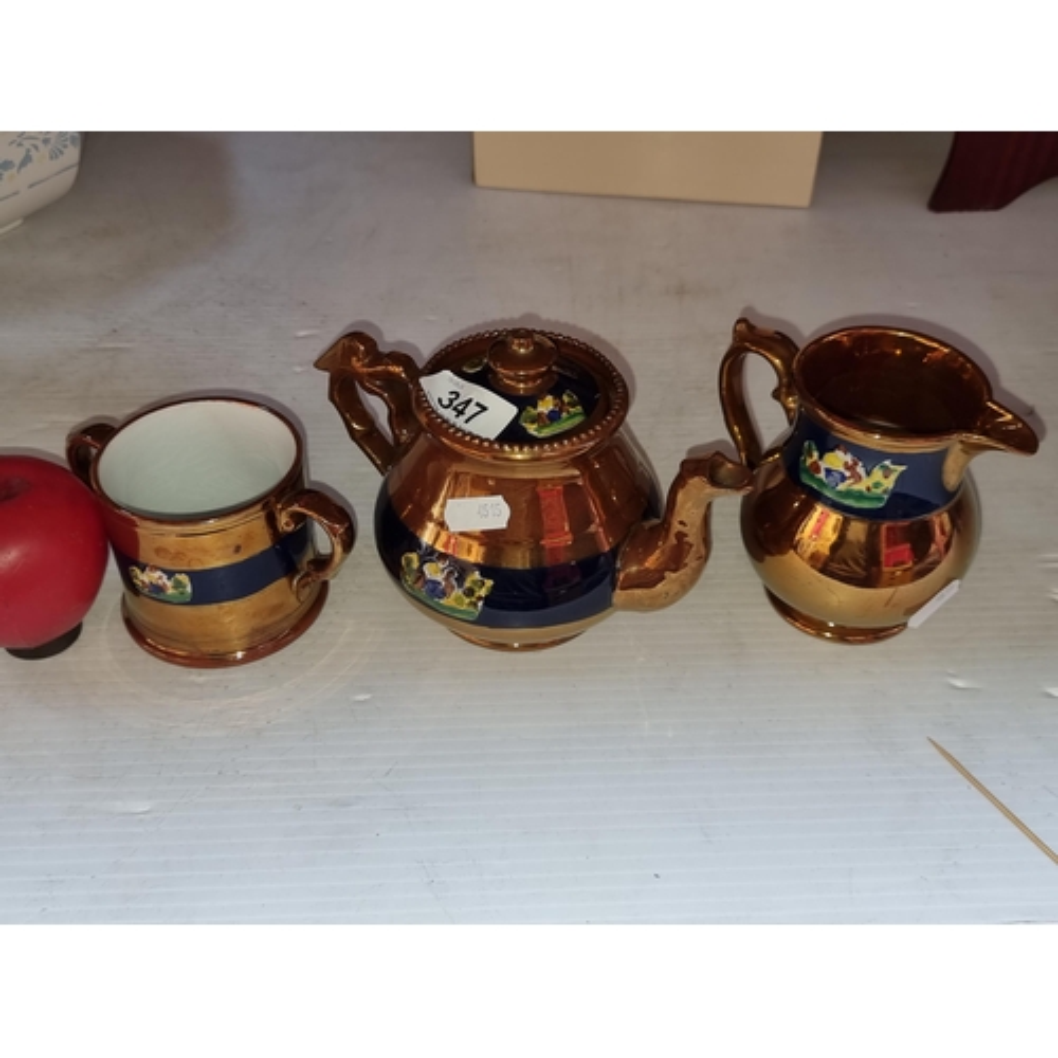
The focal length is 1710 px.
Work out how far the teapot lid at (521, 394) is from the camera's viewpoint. The distance from the camera to the teapot lid at (521, 394) is 0.742 m.
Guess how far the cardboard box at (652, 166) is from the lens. The cardboard box at (652, 166) sits 1.172 m from the camera.
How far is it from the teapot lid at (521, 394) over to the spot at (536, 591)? Straight-line distance, the teapot lid at (521, 394) to the spot at (536, 591): 0.086 m.
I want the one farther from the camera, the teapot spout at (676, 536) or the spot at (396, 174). Comparing the spot at (396, 174) and the teapot spout at (676, 536), the more distant object is the spot at (396, 174).
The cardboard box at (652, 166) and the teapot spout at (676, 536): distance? The straight-line distance between the cardboard box at (652, 166) and the teapot spout at (676, 536) is 0.486 m.
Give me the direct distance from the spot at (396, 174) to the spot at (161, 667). The 3D distance between the spot at (396, 174) and the spot at (161, 667) comes to 0.532 m.
